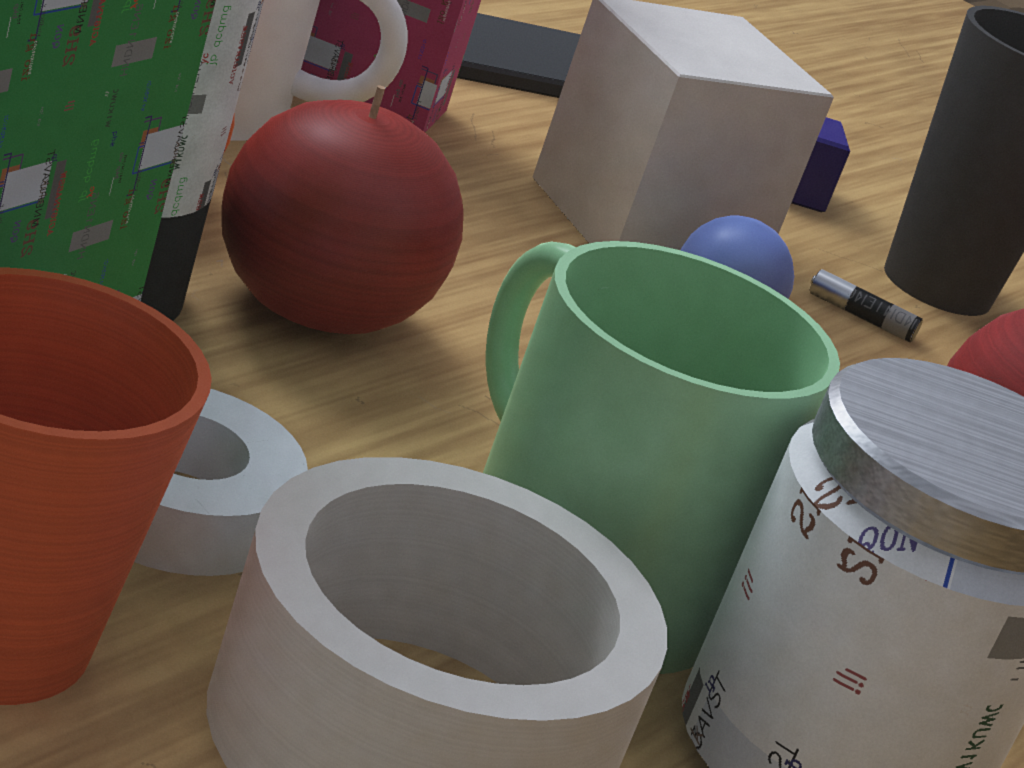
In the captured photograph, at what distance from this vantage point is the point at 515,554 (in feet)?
1.725

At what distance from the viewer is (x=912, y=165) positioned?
0.996 meters

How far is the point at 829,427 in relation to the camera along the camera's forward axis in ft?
1.630

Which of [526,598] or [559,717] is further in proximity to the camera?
[526,598]

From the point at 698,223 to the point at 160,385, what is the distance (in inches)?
13.70

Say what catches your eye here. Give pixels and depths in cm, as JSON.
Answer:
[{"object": "box", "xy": [676, 125], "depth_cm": 76.2}]

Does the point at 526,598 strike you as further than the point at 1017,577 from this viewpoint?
Yes

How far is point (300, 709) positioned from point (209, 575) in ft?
0.303

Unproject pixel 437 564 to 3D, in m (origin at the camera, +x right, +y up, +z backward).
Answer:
(-0.019, -0.045, -0.531)

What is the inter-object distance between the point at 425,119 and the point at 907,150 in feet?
0.938

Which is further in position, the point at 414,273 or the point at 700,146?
the point at 700,146

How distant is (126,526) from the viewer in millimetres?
458

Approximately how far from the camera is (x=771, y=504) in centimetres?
51.4

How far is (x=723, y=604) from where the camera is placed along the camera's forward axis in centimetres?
53.3

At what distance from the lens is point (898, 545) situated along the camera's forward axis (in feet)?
1.579

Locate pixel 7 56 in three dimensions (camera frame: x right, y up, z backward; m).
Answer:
(-0.116, 0.076, -0.487)

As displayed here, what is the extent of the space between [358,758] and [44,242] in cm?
16.6

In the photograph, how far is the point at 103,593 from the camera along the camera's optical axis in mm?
470
